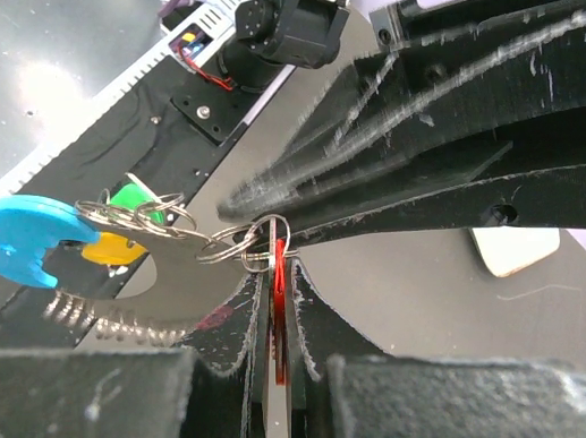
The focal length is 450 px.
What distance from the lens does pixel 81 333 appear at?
35.5 centimetres

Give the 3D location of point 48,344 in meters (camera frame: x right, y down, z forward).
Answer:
(-0.189, 0.097, 0.342)

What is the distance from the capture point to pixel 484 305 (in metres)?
0.625

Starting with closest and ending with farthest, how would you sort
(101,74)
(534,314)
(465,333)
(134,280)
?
(134,280), (101,74), (465,333), (534,314)

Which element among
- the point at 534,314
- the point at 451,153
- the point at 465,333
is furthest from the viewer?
the point at 534,314

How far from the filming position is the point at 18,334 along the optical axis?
0.333 metres

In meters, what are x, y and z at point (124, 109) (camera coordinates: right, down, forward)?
(-0.162, -0.106, 0.421)

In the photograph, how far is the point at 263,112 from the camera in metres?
0.516

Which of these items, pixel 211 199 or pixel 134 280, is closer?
pixel 134 280

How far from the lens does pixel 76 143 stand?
39.1cm

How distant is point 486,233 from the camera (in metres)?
0.653

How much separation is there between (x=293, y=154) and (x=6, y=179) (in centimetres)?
31.3

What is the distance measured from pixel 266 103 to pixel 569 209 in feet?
1.438

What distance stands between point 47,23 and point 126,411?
474mm

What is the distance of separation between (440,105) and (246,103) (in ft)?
1.323

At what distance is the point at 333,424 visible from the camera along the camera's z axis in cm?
3.3

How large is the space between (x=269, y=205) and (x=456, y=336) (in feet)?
1.718

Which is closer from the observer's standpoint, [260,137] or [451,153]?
[451,153]

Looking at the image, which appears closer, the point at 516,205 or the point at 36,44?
the point at 516,205

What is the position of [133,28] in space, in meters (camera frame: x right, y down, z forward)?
(-0.165, -0.197, 0.450)

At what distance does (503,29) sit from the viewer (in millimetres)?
120

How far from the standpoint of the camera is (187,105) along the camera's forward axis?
0.454m

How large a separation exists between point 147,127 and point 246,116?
0.117 metres
